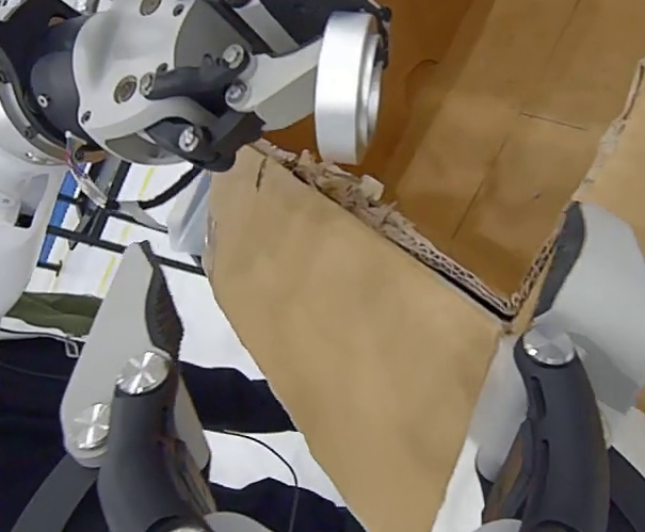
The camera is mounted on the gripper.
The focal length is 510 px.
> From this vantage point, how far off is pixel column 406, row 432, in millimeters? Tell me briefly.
From the lens, pixel column 406, row 432 is about 192 mm away.
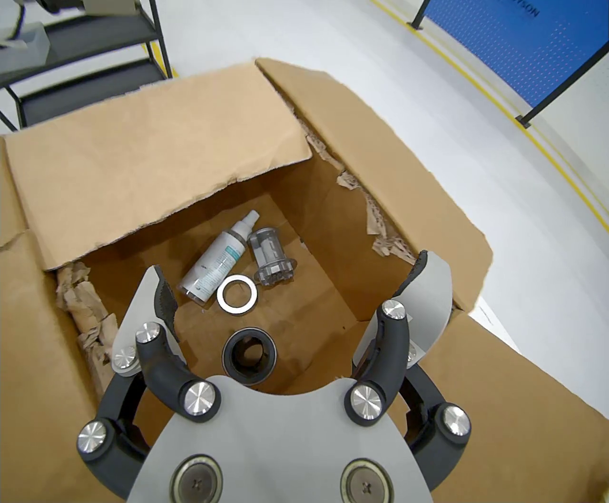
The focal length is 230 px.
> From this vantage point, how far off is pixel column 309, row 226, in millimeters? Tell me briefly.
From the lens, pixel column 309, row 226 is about 303 mm away.
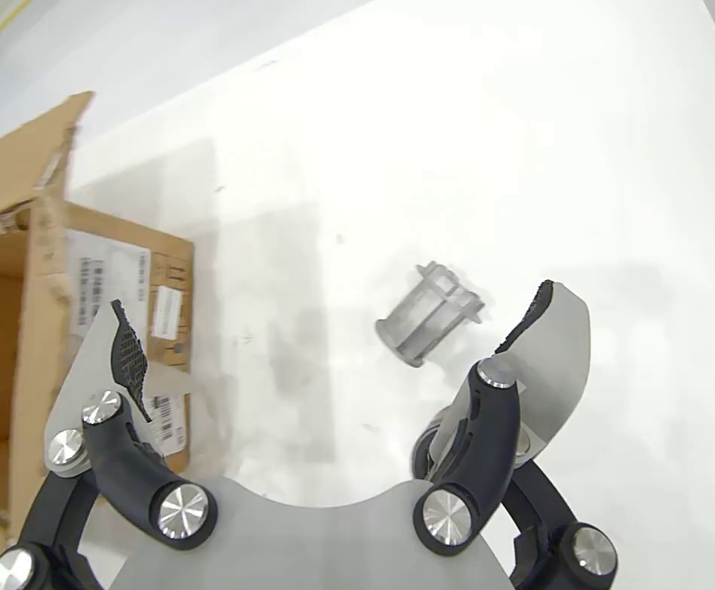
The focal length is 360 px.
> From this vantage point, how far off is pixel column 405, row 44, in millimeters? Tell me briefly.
From the lens, pixel column 405, row 44 is about 317 mm away.
